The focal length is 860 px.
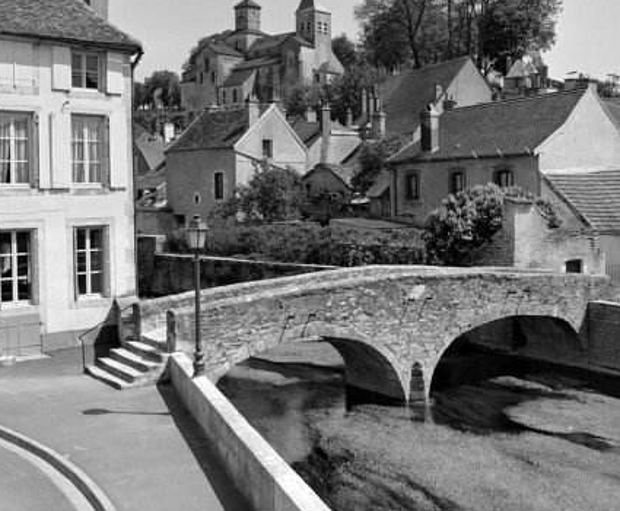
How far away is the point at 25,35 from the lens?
62.4ft

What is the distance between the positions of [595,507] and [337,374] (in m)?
10.7

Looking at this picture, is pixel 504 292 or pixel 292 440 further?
pixel 504 292

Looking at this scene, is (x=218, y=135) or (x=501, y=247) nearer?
(x=501, y=247)

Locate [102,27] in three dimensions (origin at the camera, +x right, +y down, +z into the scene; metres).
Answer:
(-4.95, -5.47, 20.63)

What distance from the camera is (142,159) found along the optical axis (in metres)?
59.3

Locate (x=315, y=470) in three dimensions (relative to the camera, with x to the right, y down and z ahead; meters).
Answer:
(0.12, 3.98, 16.20)

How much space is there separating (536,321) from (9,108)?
50.5 ft

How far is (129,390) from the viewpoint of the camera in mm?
15568

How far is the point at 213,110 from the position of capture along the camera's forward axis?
1912 inches

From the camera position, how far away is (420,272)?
68.5 feet

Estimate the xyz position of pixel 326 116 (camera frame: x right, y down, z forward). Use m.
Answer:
(0.93, -7.98, 48.92)

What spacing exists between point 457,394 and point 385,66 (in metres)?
52.5

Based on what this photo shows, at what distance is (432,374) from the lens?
2268cm

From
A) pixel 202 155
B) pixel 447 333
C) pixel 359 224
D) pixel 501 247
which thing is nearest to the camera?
pixel 447 333

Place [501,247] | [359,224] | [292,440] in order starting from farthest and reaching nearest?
[359,224], [501,247], [292,440]

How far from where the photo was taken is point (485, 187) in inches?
1064

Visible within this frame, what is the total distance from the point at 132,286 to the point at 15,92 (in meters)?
5.34

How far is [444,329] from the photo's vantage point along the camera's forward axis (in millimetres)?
21278

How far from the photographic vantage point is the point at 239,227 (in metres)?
36.8

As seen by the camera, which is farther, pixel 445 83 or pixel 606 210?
pixel 445 83

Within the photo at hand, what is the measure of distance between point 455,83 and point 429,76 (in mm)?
3058

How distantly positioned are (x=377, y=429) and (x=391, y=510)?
4.68 m
